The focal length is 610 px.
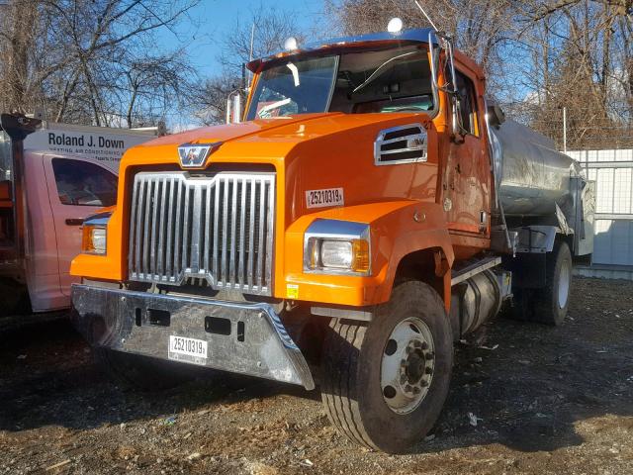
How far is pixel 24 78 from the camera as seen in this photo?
11.9 meters

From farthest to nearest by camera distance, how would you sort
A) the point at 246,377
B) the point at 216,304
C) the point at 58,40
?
1. the point at 58,40
2. the point at 246,377
3. the point at 216,304

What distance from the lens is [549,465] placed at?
144 inches

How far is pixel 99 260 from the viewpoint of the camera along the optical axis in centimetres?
402

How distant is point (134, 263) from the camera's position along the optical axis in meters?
3.91

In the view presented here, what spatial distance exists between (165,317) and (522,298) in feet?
18.3

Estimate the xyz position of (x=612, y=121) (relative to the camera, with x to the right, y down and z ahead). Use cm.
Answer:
(788, -309, 1619)

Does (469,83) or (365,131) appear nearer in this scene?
(365,131)

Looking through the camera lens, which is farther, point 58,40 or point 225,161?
point 58,40

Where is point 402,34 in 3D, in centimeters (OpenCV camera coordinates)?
(68, -161, 481)

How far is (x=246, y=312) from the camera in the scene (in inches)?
129

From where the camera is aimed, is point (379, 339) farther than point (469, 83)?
No

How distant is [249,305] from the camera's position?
3.31m

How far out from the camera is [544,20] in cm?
1688

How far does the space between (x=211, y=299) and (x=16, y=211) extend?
300 cm

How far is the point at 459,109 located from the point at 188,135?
86.8 inches

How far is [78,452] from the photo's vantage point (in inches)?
149

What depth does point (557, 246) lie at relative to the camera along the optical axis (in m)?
8.02

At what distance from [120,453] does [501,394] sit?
299 centimetres

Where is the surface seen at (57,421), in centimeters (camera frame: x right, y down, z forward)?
(-185, 131, 434)

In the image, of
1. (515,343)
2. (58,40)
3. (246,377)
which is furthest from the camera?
(58,40)

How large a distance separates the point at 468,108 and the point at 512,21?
13.1 meters

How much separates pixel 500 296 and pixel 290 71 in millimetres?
3042
